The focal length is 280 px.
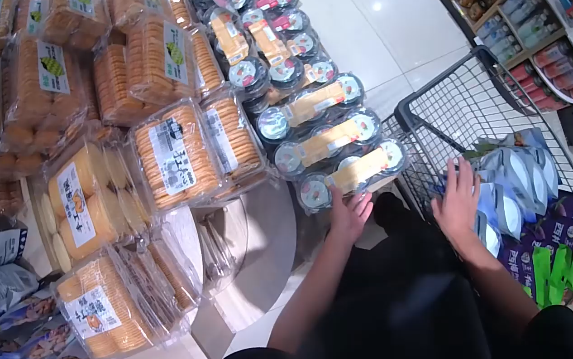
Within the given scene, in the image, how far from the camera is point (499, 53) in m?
1.028

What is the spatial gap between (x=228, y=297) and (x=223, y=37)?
0.720 m

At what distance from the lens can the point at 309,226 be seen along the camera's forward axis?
115.2 cm

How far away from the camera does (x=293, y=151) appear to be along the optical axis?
2.046 ft

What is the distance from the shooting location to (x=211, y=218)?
756mm

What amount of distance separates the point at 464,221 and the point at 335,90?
394 mm

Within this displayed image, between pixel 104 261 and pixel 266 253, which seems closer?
pixel 104 261

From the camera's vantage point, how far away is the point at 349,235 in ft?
1.728

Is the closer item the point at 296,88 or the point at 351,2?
the point at 296,88

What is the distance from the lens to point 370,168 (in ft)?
1.971

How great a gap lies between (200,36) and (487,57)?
2.359ft

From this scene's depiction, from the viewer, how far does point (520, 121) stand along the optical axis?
57.5 cm

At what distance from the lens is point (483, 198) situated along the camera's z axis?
564 millimetres

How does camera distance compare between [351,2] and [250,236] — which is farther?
[351,2]

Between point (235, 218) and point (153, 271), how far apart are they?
1.334ft

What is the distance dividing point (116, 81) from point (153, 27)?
0.106 m

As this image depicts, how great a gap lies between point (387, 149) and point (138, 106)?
20.31 inches

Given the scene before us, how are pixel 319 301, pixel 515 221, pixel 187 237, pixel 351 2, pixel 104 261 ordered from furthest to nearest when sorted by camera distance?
pixel 351 2
pixel 515 221
pixel 187 237
pixel 319 301
pixel 104 261

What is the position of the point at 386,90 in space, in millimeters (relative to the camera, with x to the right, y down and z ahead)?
(510, -457, 1314)

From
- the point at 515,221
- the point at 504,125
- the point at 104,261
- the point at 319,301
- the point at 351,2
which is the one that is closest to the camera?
the point at 104,261

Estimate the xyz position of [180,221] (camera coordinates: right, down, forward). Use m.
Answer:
(-0.189, 0.075, 0.467)

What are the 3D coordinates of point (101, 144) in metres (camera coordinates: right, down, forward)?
(-0.308, -0.056, 0.386)

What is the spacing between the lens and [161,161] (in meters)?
0.416
